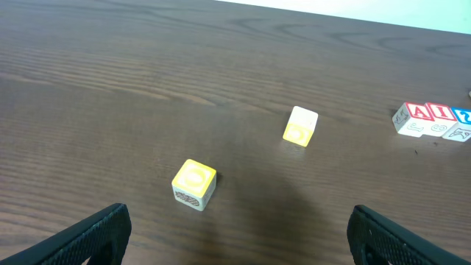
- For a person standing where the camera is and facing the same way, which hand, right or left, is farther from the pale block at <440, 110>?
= left
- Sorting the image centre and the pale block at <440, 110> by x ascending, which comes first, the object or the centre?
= the centre
